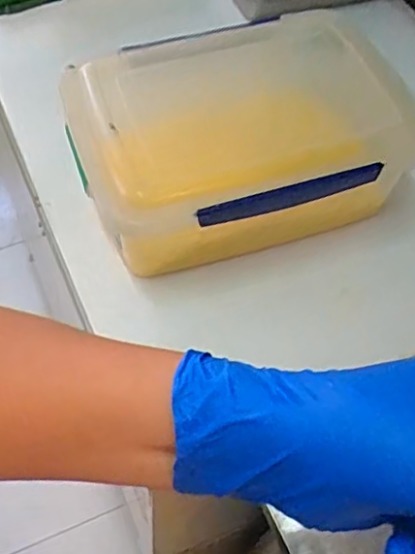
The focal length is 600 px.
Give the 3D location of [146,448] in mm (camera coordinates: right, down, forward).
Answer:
(-25, 71, 247)

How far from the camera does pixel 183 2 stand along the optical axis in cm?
107.6

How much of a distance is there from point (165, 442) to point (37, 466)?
0.070 metres

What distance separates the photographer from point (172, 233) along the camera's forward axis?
23.79 inches

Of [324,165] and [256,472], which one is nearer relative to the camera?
[256,472]

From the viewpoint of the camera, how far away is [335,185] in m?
0.609

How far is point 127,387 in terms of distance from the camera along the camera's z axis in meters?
0.243

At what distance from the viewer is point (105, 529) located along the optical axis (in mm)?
1345

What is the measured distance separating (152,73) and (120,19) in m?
0.433

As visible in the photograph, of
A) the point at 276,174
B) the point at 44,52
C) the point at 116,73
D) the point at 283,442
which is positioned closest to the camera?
the point at 283,442

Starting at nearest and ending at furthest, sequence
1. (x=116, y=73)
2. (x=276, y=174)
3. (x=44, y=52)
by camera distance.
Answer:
(x=276, y=174) → (x=116, y=73) → (x=44, y=52)

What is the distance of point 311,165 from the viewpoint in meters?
0.600

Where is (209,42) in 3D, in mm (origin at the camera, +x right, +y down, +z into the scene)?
(2, -269, 707)

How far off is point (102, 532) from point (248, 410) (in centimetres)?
126.0

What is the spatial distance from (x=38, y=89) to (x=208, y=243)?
649mm

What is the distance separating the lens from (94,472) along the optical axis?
269mm

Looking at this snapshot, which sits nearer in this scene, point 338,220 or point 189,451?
point 189,451

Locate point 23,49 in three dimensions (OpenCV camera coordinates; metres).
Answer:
(-0.312, -0.385, 1.031)

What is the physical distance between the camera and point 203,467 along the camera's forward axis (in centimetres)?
23.7

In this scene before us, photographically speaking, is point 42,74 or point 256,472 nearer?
point 256,472

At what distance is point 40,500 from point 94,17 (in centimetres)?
101.6

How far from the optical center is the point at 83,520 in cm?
135.4

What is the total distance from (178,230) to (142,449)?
0.375 meters
